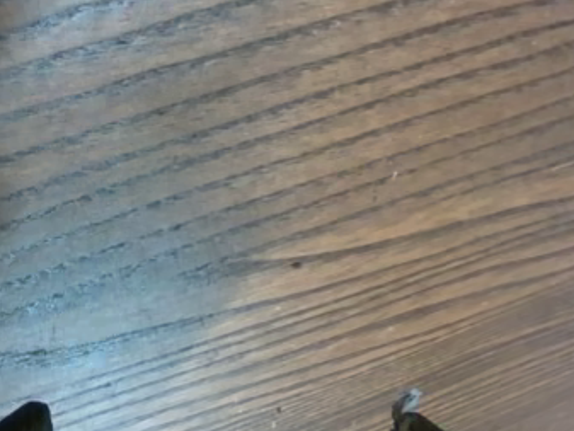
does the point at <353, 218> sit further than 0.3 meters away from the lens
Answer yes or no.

No.

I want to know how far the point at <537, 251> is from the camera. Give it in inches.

About 7.9 inches.

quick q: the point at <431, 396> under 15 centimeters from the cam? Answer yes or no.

No.

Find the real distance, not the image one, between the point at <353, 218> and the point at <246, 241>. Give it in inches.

About 1.3 inches.

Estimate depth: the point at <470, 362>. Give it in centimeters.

About 21.5 centimeters.

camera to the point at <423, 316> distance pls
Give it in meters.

About 0.187 meters.

